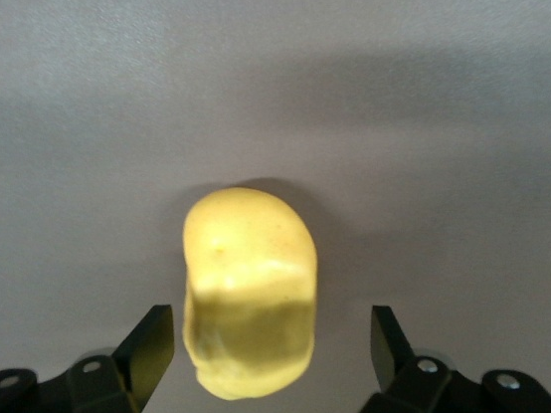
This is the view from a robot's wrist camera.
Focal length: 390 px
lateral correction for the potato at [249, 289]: 0.7 cm left
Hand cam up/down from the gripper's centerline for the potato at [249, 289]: up
